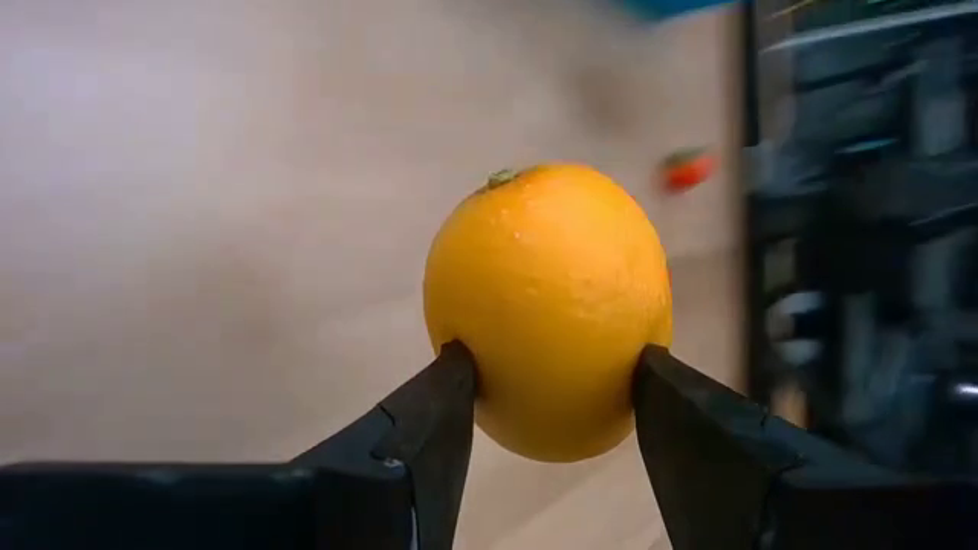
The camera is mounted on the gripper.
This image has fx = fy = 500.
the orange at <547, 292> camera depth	8.7 cm
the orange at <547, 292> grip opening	4.9 cm
